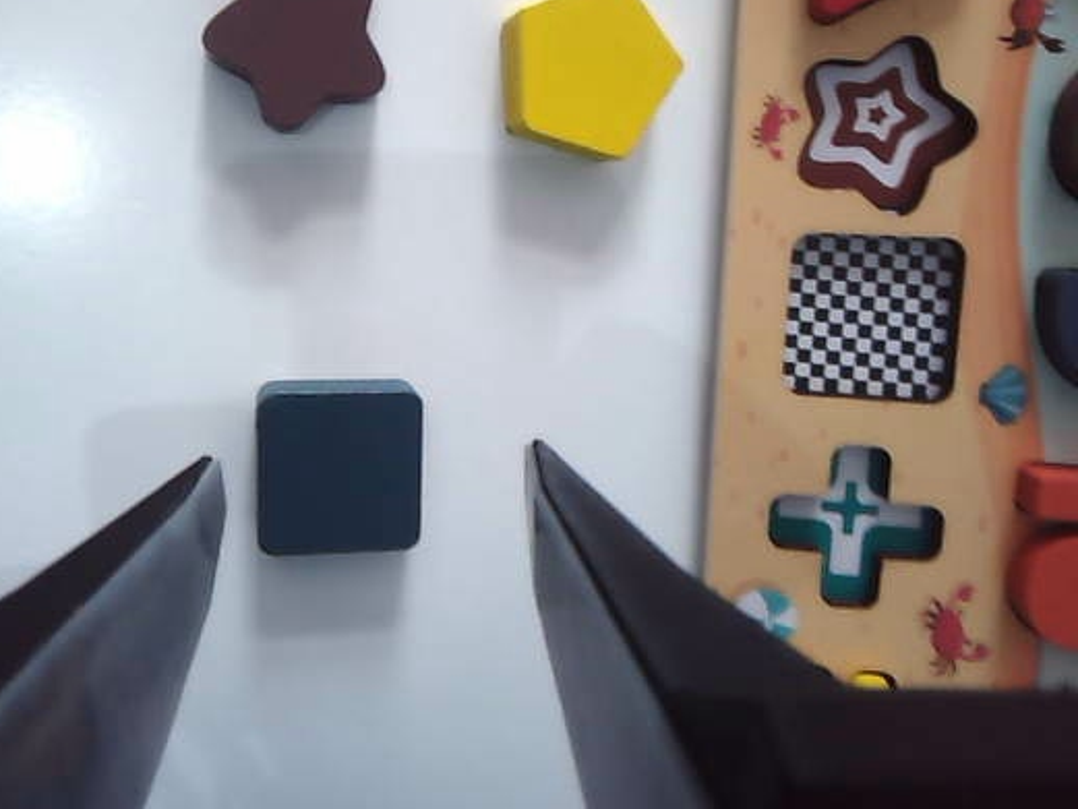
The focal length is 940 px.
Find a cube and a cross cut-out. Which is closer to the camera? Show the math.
Cube: pixel (338, 468), depth ≈ 19.1 cm
Cross cut-out: pixel (855, 526), depth ≈ 21.6 cm
Comparison: 19.1 < 21.6
Closer to the camera: cube
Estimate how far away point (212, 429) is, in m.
0.201
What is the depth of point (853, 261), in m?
0.206
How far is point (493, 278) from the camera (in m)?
0.208
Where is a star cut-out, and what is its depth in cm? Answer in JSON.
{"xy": [876, 125], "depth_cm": 20.4}
